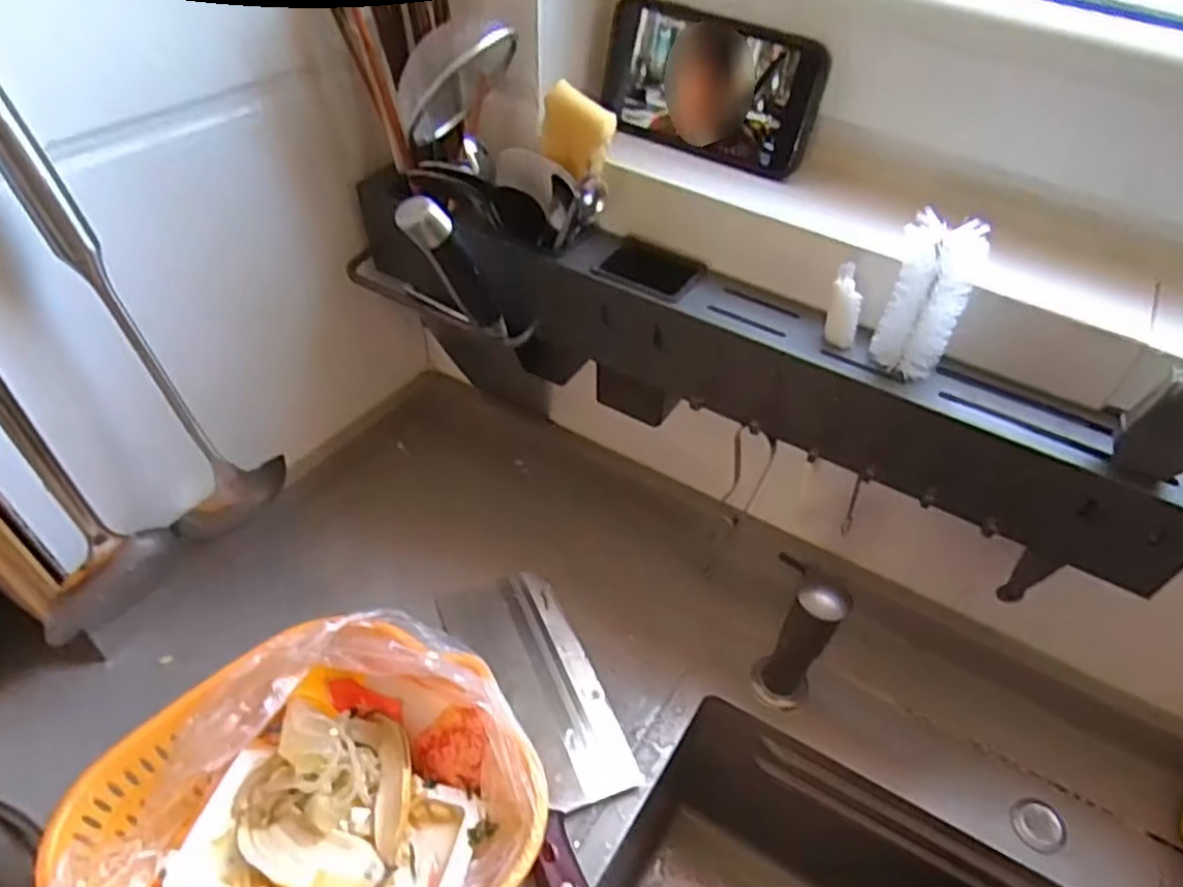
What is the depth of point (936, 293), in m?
0.393
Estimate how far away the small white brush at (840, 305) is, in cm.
43.8
